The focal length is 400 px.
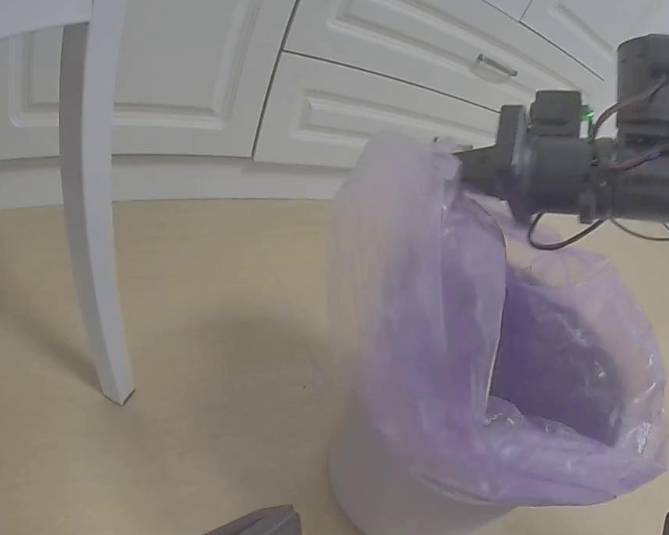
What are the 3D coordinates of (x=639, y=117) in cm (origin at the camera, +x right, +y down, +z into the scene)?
(19.4, -11.0, 21.2)

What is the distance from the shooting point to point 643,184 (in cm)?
21.6

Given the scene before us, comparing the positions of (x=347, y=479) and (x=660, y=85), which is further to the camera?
(x=347, y=479)

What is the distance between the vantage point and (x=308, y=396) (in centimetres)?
47.3

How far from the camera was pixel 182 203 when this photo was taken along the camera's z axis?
2.258ft

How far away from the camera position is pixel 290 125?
66.3cm

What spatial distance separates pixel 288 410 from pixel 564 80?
881mm

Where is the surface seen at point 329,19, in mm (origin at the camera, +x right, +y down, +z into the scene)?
(-27, -354, 555)

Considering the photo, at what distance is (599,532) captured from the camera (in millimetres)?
378

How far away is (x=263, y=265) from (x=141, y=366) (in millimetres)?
238

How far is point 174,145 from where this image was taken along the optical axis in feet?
2.015

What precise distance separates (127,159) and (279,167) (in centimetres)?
24.6

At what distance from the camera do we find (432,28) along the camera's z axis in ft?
2.002

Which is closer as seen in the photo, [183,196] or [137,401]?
[137,401]

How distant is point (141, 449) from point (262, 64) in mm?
504

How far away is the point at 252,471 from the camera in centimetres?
38.7

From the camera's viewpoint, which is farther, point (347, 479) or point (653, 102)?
point (347, 479)

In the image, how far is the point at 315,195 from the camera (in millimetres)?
801

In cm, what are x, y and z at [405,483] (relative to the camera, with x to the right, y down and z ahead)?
(4.3, 15.5, 26.5)

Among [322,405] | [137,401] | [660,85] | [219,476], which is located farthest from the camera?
[322,405]

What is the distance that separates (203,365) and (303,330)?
0.139 m

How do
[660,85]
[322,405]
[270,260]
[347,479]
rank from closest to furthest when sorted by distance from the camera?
[660,85] → [347,479] → [322,405] → [270,260]

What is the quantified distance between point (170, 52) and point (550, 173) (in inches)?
19.85
